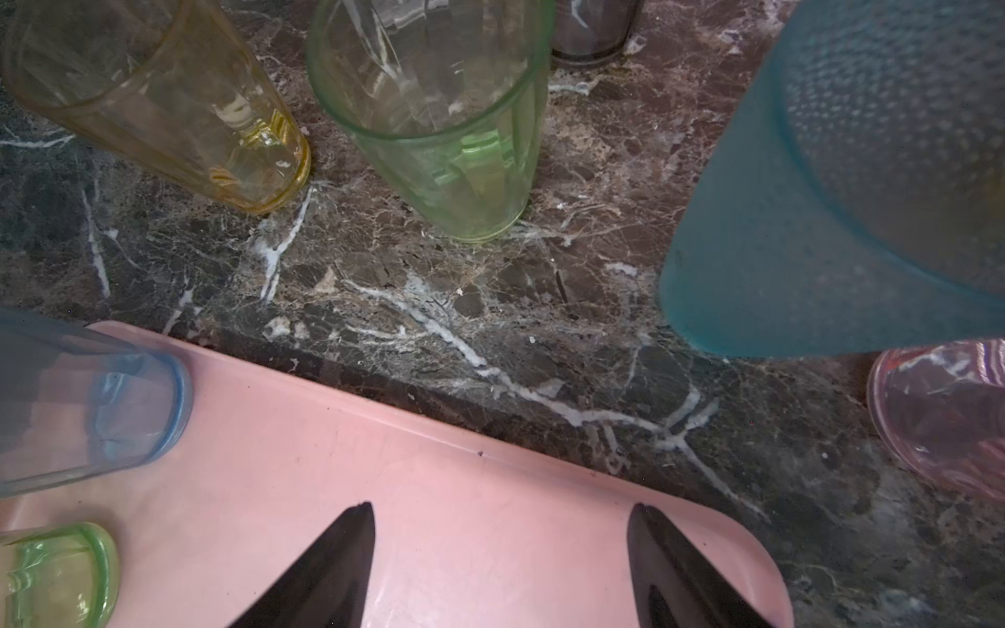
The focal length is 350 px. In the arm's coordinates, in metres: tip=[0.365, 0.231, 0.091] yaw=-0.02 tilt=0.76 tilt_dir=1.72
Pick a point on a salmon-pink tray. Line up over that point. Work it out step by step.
Salmon-pink tray: at (500, 548)
Spot straight below the gripper: (518, 486)
Error right in the image ≈ -0.009 m
Error up in the image ≈ -0.024 m
Image right, in the arm's axes = (cos(yaw), sin(yaw)) = (cos(-0.02), sin(-0.02)) = (1.000, -0.020)
Image up, in the arm's axes = (-sin(yaw), cos(yaw)) = (0.020, 1.000)
Move = error right · image right + error up · image up = -0.009 · (1.000, -0.020) + (-0.024) · (0.020, 1.000) = (-0.009, -0.024) m
Target = tip + move = (0.365, 0.231) + (-0.009, -0.024) = (0.356, 0.207) m
Length of the move = √((-0.009)² + (-0.024)²) = 0.026 m
Already lined up (within 0.02 m)? 0.026 ≥ 0.02, so no
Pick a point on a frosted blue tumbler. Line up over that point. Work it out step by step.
Frosted blue tumbler: at (96, 397)
Spot straight below the gripper: (518, 486)
Error right in the image ≈ -0.178 m
Error up in the image ≈ 0.037 m
Image right, in the arm's axes = (cos(yaw), sin(yaw)) = (cos(-0.02), sin(-0.02)) = (1.000, -0.020)
Image up, in the arm's axes = (-sin(yaw), cos(yaw)) = (0.020, 1.000)
Move = error right · image right + error up · image up = -0.178 · (1.000, -0.020) + 0.037 · (0.020, 1.000) = (-0.177, 0.041) m
Target = tip + move = (0.365, 0.231) + (-0.177, 0.041) = (0.188, 0.272) m
Length of the move = √((-0.177)² + 0.041²) = 0.182 m
Already lined up (within 0.02 m)? 0.182 ≥ 0.02, so no
